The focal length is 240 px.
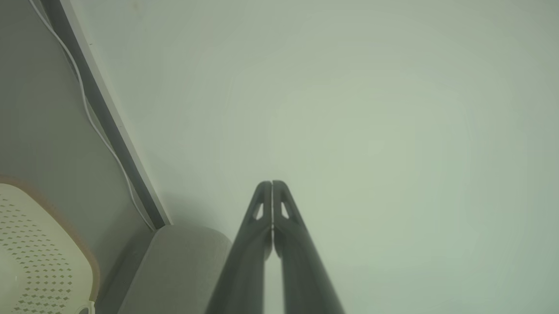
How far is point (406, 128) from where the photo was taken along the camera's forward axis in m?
0.599

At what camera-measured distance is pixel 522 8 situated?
433 millimetres

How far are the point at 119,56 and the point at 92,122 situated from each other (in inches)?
7.64

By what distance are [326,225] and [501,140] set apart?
0.543 metres

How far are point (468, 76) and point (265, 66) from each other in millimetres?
449

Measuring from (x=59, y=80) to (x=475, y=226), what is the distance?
1224 mm

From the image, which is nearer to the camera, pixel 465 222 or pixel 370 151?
pixel 370 151

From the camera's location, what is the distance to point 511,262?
2.811 ft

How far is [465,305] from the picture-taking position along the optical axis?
3.414ft

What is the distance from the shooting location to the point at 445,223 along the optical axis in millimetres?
774

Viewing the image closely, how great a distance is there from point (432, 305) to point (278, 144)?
105.5 centimetres

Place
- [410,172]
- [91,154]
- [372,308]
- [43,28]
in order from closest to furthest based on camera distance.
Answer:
[43,28]
[91,154]
[410,172]
[372,308]

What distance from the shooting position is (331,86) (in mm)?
549

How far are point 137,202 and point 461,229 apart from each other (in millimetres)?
1069

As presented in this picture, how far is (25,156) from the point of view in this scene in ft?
1.395

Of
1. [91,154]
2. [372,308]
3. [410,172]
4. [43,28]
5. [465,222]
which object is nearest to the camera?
[43,28]

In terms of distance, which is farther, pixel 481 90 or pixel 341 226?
pixel 341 226

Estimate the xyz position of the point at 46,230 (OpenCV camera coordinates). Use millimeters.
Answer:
(-363, 115, 350)

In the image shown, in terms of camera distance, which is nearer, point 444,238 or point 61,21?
point 61,21

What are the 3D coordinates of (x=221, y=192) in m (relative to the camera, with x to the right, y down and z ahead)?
(-0.187, 0.114, 0.771)

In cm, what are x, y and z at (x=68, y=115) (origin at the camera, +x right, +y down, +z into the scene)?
(-48.8, -9.7, 52.6)

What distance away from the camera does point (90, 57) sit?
0.531 metres

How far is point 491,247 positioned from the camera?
0.819 meters
